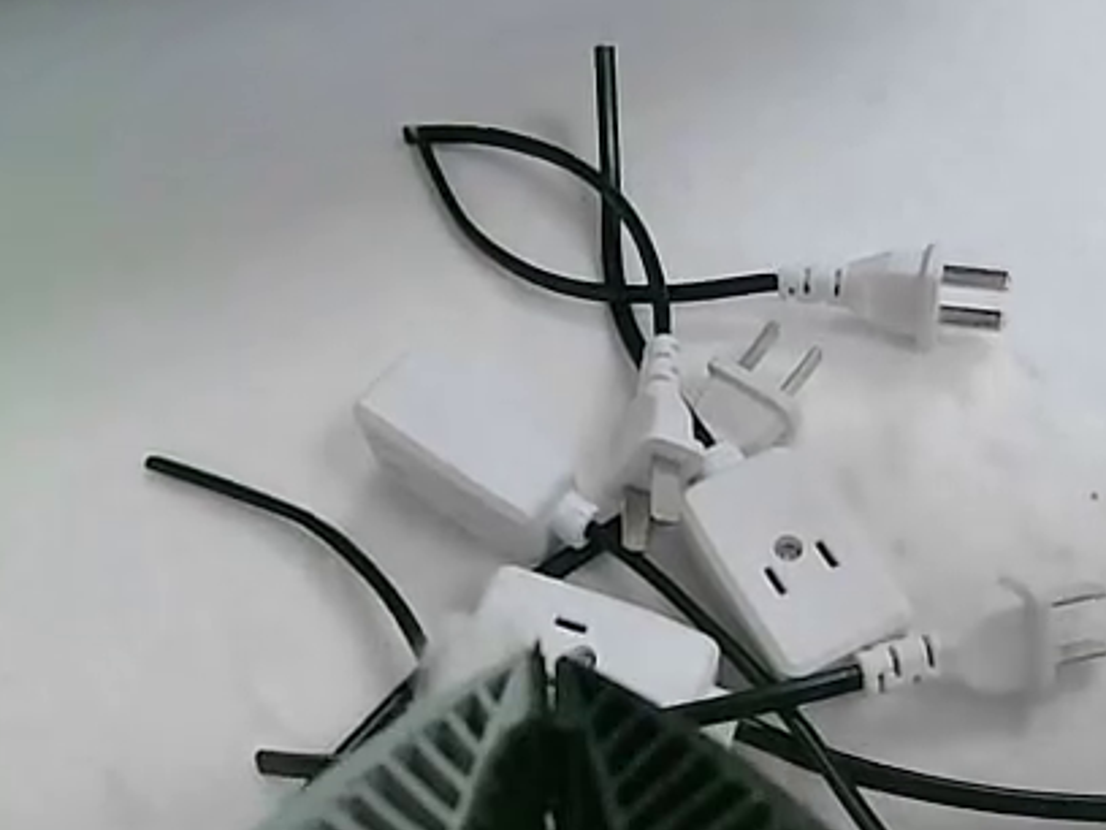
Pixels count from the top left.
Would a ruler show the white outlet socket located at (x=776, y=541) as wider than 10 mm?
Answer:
yes
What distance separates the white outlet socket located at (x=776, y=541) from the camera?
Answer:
232 mm
